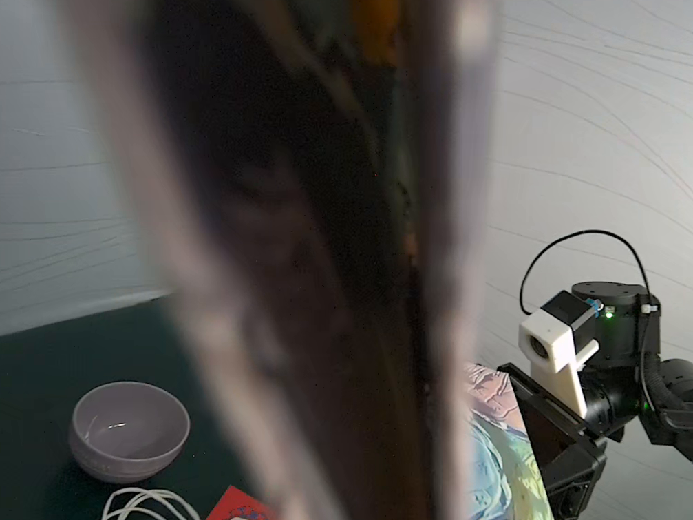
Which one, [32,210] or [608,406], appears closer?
[608,406]

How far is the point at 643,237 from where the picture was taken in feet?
2.056

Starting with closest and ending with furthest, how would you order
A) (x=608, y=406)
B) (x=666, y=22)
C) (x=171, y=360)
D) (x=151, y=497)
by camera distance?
(x=608, y=406) < (x=151, y=497) < (x=666, y=22) < (x=171, y=360)

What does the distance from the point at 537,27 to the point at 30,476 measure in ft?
2.669

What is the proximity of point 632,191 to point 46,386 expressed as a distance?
0.811 meters

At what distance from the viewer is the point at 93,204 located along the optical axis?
2.293 ft

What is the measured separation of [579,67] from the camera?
65.0 cm

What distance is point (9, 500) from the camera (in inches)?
19.46

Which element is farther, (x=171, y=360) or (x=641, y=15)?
(x=171, y=360)

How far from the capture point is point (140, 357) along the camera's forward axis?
29.10 inches

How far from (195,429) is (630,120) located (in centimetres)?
73.2

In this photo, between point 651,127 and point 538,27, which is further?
point 538,27

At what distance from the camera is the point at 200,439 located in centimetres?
64.4

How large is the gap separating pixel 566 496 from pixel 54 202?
0.654m

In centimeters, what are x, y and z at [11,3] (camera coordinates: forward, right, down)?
(50.6, -30.0, -21.8)

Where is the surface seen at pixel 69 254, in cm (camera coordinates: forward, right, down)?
(71.2, -36.4, -0.3)

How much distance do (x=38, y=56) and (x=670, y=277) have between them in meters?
0.815

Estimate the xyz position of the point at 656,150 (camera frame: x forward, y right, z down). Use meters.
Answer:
(0.610, 0.448, -0.150)

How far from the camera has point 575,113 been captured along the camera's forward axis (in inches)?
25.84

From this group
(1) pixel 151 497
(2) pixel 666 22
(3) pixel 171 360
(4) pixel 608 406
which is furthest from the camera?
(3) pixel 171 360

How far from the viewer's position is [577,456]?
300mm

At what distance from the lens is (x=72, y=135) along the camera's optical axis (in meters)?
0.623

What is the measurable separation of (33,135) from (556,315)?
580 mm
